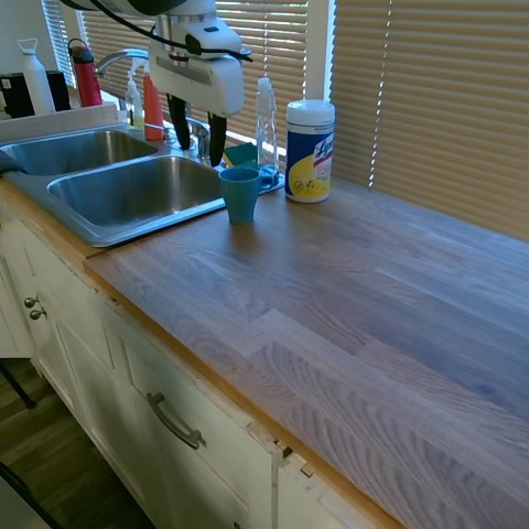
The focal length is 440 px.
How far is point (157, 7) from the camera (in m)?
0.511
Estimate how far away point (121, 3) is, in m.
0.509
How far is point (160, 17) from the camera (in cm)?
59.0
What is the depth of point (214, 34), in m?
0.581
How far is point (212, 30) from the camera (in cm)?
58.5
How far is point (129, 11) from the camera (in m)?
0.522
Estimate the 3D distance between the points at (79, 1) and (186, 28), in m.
0.132
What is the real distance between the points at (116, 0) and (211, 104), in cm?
17.3
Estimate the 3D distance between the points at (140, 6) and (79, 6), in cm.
11.6
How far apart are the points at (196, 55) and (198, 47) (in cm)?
1.4
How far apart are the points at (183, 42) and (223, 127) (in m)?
0.131
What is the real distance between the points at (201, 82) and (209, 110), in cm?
4.2
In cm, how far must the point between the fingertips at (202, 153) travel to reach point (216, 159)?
4.8
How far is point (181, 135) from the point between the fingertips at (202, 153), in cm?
4.9
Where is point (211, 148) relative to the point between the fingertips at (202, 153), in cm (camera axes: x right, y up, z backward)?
2.2, -0.3, 4.8
